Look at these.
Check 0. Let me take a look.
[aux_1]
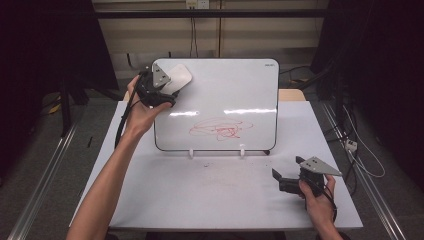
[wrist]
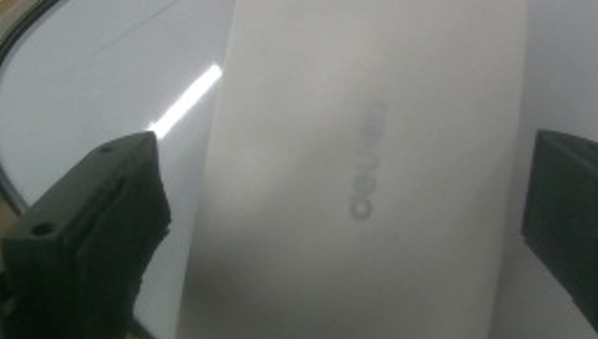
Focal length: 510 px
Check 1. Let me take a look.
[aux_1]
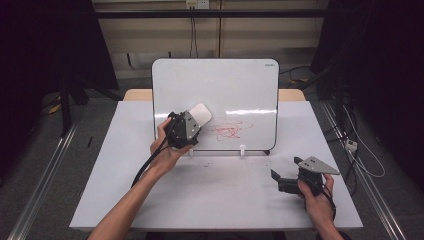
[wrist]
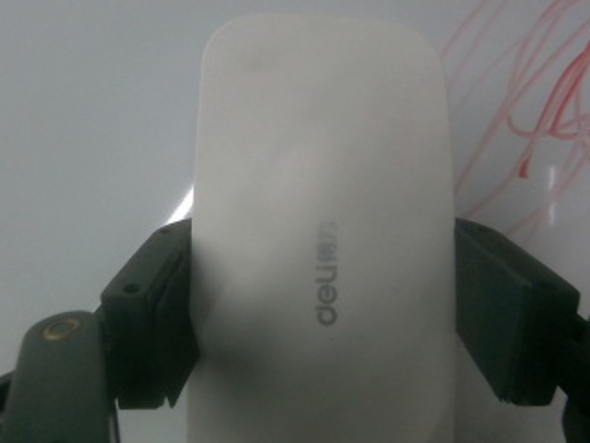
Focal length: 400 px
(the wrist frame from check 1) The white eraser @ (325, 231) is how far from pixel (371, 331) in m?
approx 0.024 metres
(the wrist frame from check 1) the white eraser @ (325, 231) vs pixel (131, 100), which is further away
It's pixel (131, 100).
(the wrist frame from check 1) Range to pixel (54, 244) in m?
Estimated at 0.116 metres.
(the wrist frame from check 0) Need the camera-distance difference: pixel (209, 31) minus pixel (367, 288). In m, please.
0.035 metres behind.
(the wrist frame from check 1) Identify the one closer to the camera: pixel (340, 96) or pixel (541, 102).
Pixel (340, 96) is closer.
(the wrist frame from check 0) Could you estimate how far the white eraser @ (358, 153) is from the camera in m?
0.093 metres or so.
